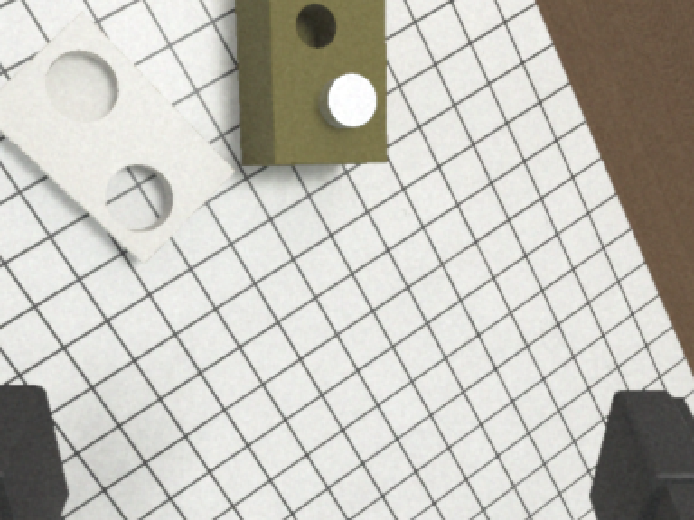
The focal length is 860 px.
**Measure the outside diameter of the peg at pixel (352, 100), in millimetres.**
21

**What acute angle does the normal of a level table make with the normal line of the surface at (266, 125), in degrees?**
89

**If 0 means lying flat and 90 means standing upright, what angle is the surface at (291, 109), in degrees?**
0

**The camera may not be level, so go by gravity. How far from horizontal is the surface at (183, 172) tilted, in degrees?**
0

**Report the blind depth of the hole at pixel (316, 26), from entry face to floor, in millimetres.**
28

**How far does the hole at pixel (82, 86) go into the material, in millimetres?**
14

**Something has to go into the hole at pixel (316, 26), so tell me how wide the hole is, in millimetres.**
18

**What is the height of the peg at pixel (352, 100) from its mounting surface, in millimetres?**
13

